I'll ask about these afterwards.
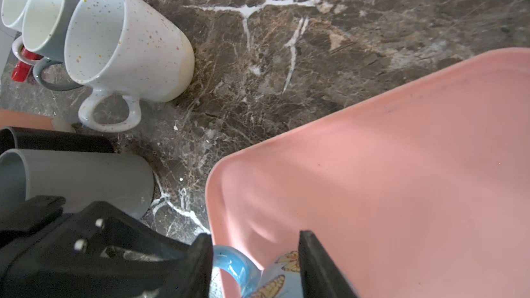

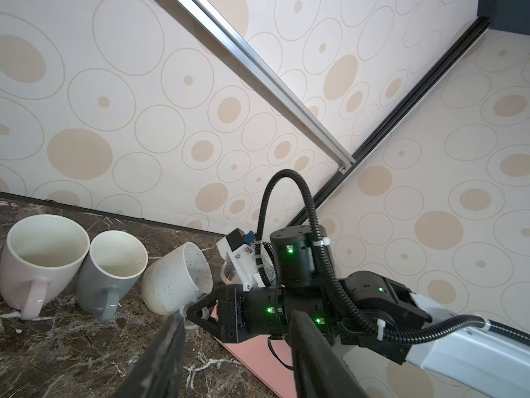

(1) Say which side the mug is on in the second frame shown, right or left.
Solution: left
